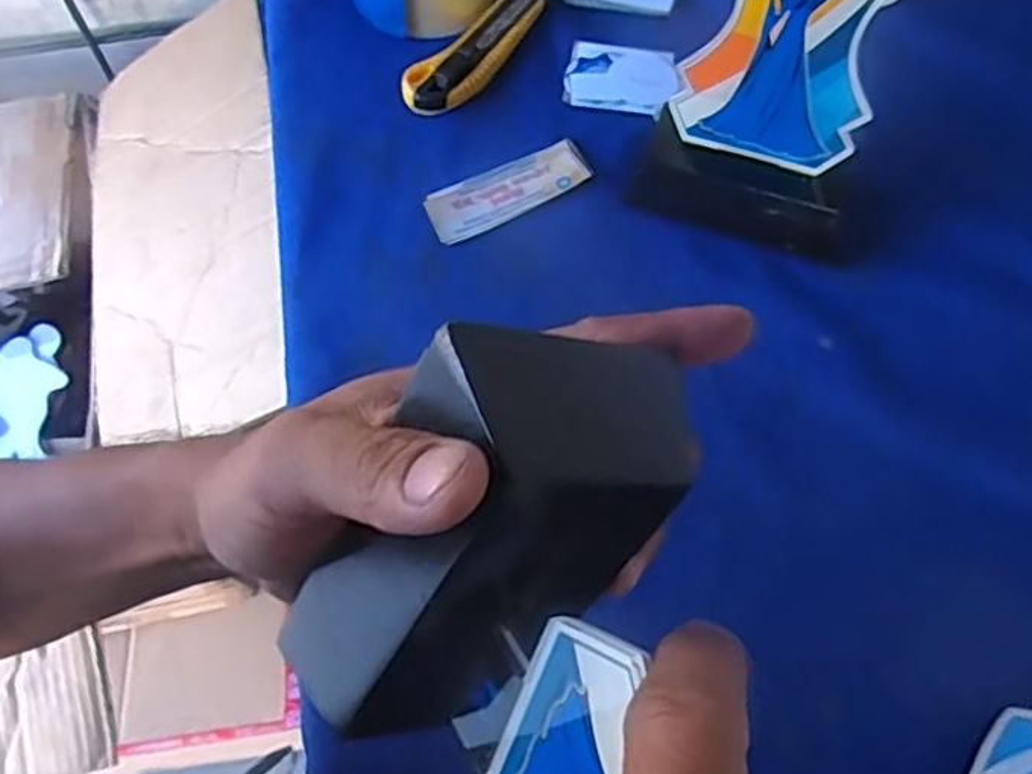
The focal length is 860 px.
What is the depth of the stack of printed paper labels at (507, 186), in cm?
53.6
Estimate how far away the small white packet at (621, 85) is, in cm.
57.6
